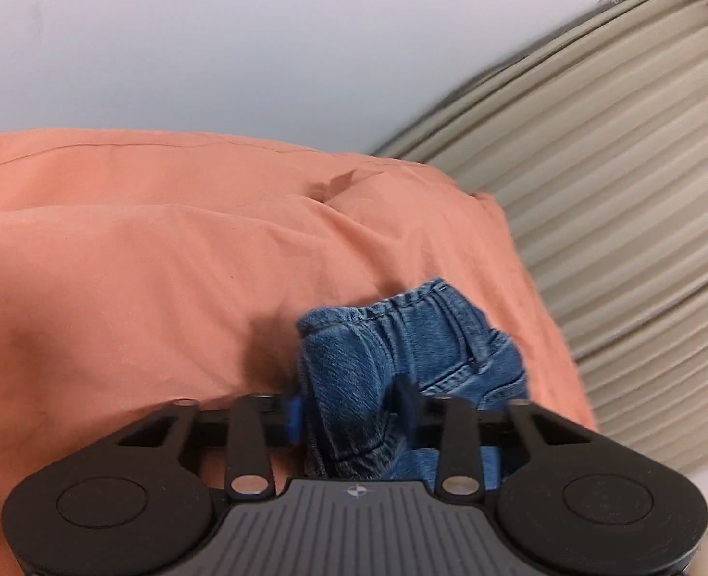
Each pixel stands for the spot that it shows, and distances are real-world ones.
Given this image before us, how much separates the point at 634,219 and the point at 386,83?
1229mm

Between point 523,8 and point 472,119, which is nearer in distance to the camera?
point 523,8

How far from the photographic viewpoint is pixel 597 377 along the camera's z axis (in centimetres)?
151.4

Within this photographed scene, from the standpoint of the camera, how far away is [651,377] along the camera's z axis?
53.96 inches

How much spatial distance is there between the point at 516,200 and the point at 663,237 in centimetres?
77.3

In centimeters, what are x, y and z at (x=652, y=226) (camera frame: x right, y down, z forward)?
(136.4, -29.1, 121.1)

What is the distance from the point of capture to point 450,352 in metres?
0.15

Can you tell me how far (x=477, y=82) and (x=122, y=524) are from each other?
1715mm

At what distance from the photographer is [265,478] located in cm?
6.3

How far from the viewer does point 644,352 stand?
1367mm

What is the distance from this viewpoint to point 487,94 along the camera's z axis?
1.34 m

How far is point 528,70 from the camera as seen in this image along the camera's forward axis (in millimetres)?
1238

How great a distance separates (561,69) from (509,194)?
26.12 inches

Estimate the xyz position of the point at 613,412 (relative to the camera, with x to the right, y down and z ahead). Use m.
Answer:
(1.417, 0.672, 1.506)

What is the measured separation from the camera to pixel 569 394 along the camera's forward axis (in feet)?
2.84

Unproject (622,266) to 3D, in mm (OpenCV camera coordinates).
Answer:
(1230, -106, 1317)

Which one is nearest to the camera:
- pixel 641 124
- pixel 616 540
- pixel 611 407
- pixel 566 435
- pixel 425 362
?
pixel 616 540

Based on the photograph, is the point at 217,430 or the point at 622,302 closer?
the point at 217,430

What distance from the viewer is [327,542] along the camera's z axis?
4.7cm

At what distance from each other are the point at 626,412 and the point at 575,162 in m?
1.35

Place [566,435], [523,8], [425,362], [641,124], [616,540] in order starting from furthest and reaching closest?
[641,124] > [523,8] > [425,362] > [566,435] > [616,540]

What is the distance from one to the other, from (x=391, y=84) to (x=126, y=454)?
125.5 cm

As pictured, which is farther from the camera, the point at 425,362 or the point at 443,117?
the point at 443,117
